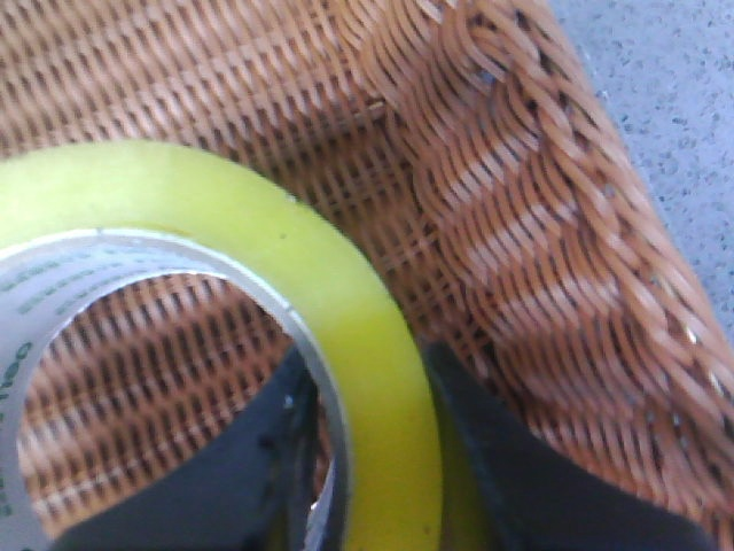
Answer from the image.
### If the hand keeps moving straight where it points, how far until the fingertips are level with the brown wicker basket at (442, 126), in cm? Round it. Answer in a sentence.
Along where the gripper points, the separation between its tips and the brown wicker basket at (442, 126) is 7 cm.

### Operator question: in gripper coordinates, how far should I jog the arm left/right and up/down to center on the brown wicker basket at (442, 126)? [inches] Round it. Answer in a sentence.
The in-plane displacement from the gripper axis to the brown wicker basket at (442, 126) amounts to 1 in right and 2 in up.

